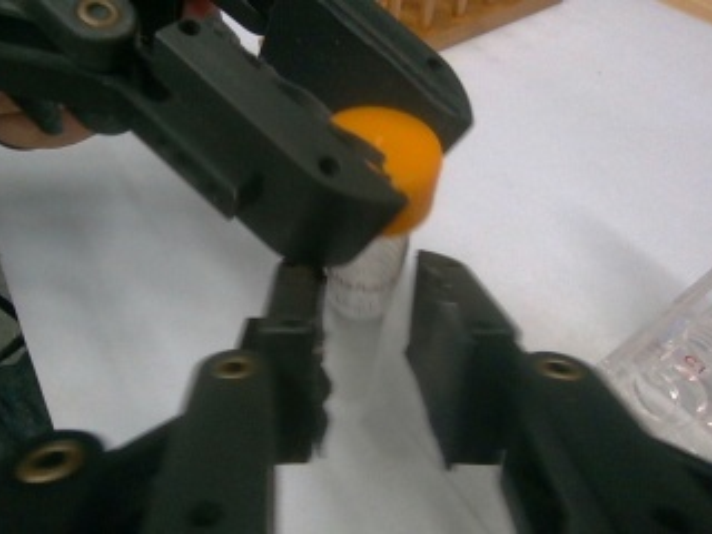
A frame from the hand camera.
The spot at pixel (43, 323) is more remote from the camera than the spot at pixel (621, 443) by 160 millimeters.
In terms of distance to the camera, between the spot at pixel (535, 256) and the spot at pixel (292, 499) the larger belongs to the spot at pixel (535, 256).
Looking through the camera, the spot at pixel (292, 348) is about 72 millimeters away.
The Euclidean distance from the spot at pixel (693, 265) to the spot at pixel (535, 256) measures 76 millimeters.
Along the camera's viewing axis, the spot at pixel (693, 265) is 251 millimeters out.
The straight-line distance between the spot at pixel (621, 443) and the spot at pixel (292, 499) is 150 millimeters.
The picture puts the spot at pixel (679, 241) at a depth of 259 millimeters.
